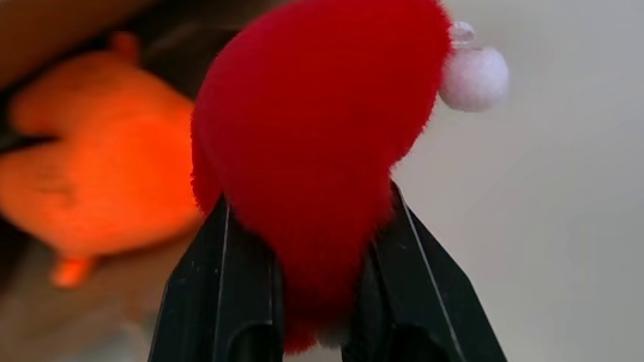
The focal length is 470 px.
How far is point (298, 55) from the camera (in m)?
0.074
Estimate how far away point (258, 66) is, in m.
0.075
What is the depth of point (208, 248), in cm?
6.4
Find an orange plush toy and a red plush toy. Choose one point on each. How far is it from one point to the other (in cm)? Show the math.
Orange plush toy: pixel (102, 189), depth ≈ 17.5 cm
Red plush toy: pixel (313, 102), depth ≈ 7.0 cm
Difference in the image plane ≈ 7.3 cm
Depth difference = 17.5 - 7.0 = 10.5 cm
Distance = √(difference in the image plane² + depth difference²) = √(7.3² + 10.5²) = 12.8 cm
